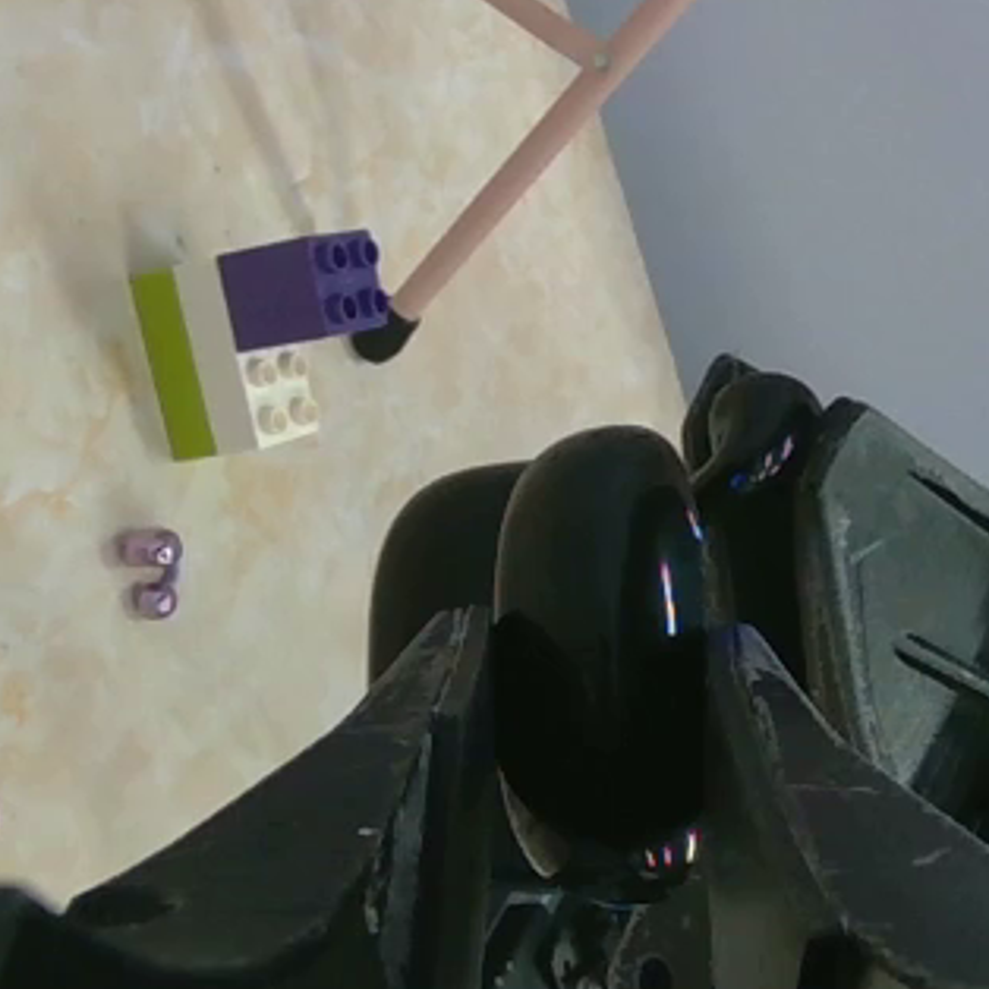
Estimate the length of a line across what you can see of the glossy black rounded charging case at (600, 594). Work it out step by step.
True size: about 4.7 cm
Endpoints: (600, 429), (600, 870)
Size in pixels = 870 - 429 = 441 px
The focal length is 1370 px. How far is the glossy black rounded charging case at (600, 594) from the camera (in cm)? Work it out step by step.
Distance from the camera = focal length * true size / size in pixels = 1370 * 4.7 / 441 = 14.6 cm
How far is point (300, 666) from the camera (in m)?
0.508
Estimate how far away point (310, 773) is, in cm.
9.8
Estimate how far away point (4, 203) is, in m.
0.411
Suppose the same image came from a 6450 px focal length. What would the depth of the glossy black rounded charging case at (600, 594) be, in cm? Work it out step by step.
Distance from the camera = focal length * true size / size in pixels = 6450 * 4.7 / 441 = 68.7 cm
